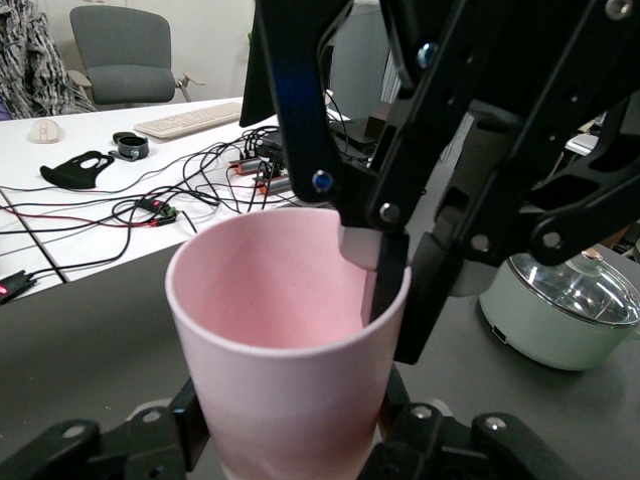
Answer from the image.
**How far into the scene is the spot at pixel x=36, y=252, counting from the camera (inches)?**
It's roughly 27.1 inches from the lens.

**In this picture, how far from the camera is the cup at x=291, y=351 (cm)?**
I'd estimate 8.0 centimeters.

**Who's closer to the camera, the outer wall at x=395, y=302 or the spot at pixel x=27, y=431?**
The outer wall at x=395, y=302 is closer.

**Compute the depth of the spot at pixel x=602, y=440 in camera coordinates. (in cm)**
Roughly 58.8 centimeters.

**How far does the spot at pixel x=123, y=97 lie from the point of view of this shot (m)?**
Its depth is about 1.908 meters.

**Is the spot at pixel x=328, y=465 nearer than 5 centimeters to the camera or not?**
Nope.

